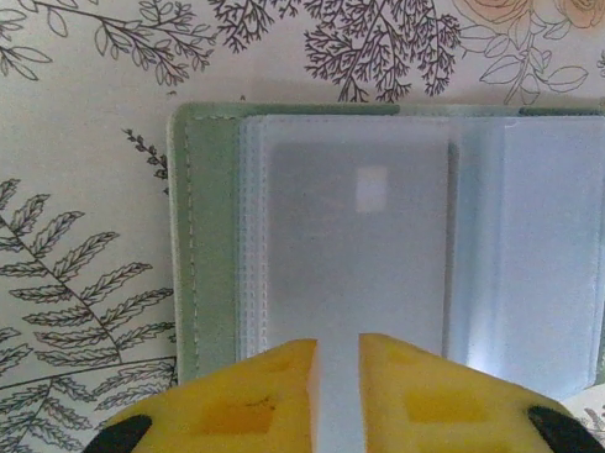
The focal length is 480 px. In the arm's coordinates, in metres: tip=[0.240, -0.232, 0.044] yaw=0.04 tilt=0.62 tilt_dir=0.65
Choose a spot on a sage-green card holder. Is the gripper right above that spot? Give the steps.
Sage-green card holder: pixel (458, 231)
Where the gripper would land: (293, 323)
Gap right in the picture ≈ 0.050 m
Gap up in the picture ≈ 0.016 m
Picture right, in the arm's axes = (cos(yaw), sin(yaw)) = (cos(0.04), sin(0.04)) = (0.999, 0.040)
Picture up, in the arm's axes = (-sin(yaw), cos(yaw)) = (-0.040, 0.999)
Move = gap right × picture right + gap up × picture up = 0.050 × (0.999, 0.040) + 0.016 × (-0.040, 0.999) = (0.049, 0.018) m
Goal = tip + move = (0.240, -0.232) + (0.049, 0.018) = (0.289, -0.214) m
Distance to move = √(0.049² + 0.018²) = 0.052 m
Lined up (within 0.02 m)? 0.052 ≥ 0.02, so no
